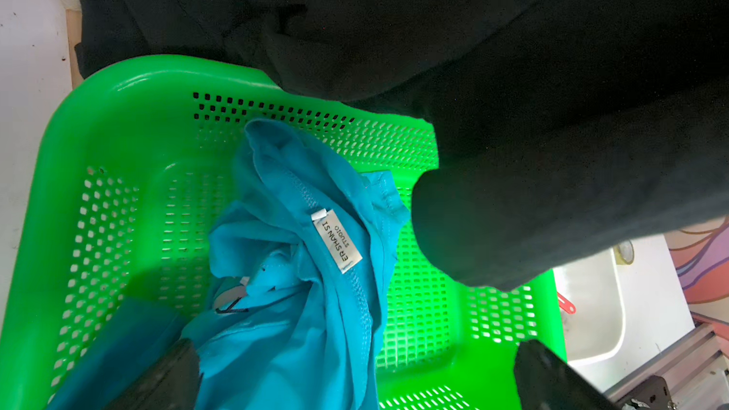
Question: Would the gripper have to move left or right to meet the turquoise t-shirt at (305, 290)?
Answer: left

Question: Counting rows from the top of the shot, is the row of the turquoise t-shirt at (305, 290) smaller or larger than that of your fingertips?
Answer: smaller

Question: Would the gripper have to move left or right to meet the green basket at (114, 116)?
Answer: left

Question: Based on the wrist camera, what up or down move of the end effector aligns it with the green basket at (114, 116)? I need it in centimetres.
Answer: up by 3.0

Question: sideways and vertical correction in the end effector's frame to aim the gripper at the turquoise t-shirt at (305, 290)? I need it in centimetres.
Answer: left by 3.2, down by 7.1

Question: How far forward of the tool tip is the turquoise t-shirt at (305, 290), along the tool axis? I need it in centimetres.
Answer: 9.5

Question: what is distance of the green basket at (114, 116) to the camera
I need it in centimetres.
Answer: 19.3

